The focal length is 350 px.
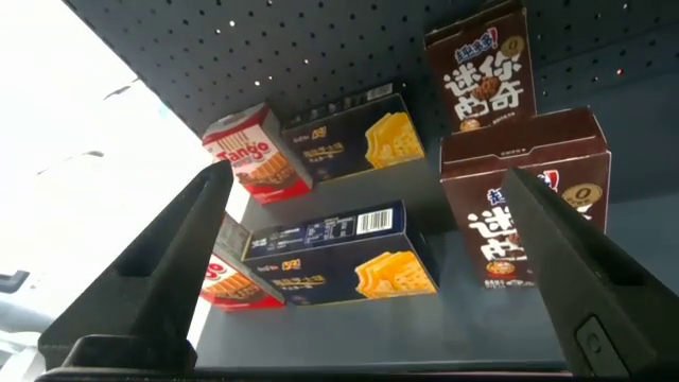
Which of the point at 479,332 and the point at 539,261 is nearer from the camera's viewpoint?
the point at 539,261

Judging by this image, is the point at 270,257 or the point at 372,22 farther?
the point at 372,22

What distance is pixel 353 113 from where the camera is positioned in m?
0.423

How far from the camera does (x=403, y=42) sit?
0.397 m

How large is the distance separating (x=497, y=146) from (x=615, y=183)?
20.0 cm

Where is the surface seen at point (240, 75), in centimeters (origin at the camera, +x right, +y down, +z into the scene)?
(-12.8, -15.3, 44.3)

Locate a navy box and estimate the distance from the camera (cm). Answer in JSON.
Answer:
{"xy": [340, 264], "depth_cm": 31.2}

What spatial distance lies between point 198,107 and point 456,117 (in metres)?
0.348

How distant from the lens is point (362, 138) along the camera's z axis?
45.1 cm

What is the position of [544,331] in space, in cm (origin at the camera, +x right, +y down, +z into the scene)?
(16.4, 10.9, 27.8)

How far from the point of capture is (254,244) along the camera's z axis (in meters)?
0.337

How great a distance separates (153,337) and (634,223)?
1.227 ft

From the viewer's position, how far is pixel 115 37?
427 millimetres

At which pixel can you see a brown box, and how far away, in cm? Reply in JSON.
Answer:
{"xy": [477, 200], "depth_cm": 22.8}

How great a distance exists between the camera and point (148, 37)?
417mm

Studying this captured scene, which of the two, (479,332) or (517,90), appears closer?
(479,332)

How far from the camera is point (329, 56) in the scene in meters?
0.415

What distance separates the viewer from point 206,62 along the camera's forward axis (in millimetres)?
432

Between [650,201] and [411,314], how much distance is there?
237 mm
